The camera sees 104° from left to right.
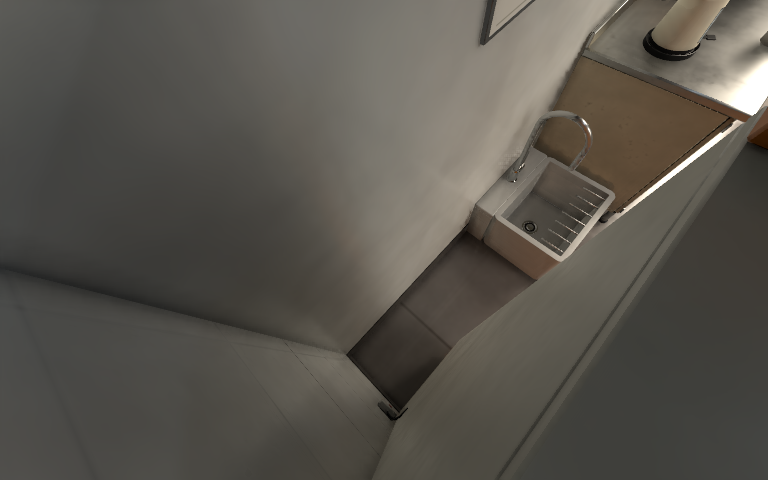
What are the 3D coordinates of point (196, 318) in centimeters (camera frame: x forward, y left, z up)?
(49.2, 30.7, -12.9)

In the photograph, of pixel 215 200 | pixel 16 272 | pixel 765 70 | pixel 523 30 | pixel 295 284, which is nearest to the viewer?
pixel 16 272

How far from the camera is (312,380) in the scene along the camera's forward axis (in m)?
0.73

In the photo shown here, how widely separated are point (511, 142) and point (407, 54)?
3.331ft

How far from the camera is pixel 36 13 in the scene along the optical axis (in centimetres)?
19.3

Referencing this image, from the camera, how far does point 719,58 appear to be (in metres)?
1.11

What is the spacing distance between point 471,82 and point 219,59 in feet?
1.90

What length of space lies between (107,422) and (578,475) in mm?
310

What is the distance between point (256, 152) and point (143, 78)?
137 mm

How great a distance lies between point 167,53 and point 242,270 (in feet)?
1.09

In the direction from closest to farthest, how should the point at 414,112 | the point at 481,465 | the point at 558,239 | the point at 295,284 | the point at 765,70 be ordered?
the point at 481,465, the point at 414,112, the point at 295,284, the point at 765,70, the point at 558,239

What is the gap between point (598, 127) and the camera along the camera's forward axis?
55.02 inches

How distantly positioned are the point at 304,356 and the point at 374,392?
608mm

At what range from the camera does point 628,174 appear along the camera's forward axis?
1.46 metres

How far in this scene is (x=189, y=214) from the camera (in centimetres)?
36.6

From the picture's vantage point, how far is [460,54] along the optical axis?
0.59 meters

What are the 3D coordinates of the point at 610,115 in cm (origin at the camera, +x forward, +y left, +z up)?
(132.3, -99.8, 54.8)

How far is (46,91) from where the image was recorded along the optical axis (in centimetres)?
21.7

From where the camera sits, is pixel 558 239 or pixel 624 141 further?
pixel 558 239

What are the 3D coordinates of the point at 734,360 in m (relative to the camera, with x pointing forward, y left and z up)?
(0.132, -0.154, -0.053)

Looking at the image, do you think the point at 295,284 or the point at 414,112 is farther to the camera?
the point at 295,284

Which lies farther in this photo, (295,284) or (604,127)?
(604,127)

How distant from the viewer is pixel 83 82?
9.00 inches
